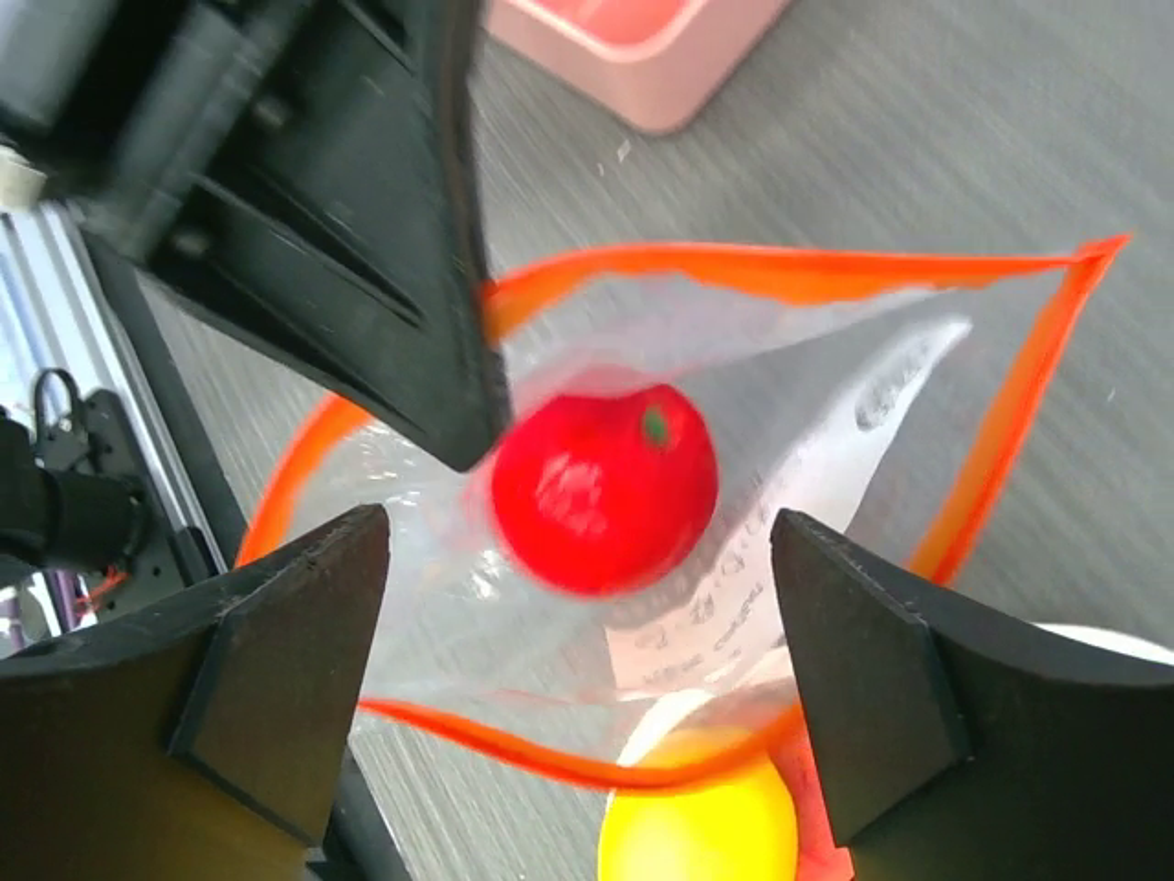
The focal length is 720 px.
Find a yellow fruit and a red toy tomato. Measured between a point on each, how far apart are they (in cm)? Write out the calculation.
Yellow fruit: pixel (707, 830), depth ≈ 23.2 cm
Red toy tomato: pixel (602, 487), depth ≈ 21.9 cm
Gap across the image ≈ 11.7 cm
Depth gap = 23.2 - 21.9 = 1.3 cm
Distance = sqrt(gap across the image^2 + depth gap^2) = sqrt(11.7^2 + 1.3^2) = 11.8 cm
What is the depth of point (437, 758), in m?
0.396
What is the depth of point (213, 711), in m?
0.082
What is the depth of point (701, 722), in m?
0.276
